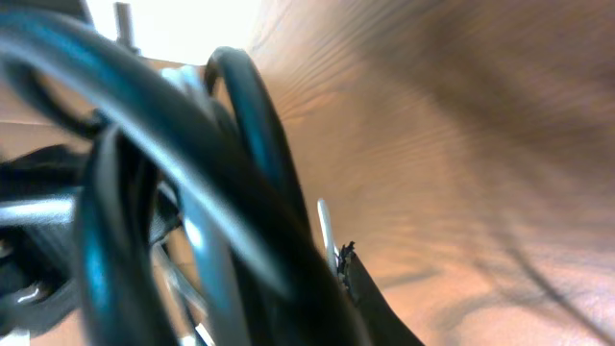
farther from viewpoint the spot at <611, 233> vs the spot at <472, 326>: the spot at <472, 326>
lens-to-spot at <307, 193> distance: 420 millimeters
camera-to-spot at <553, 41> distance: 154 millimeters
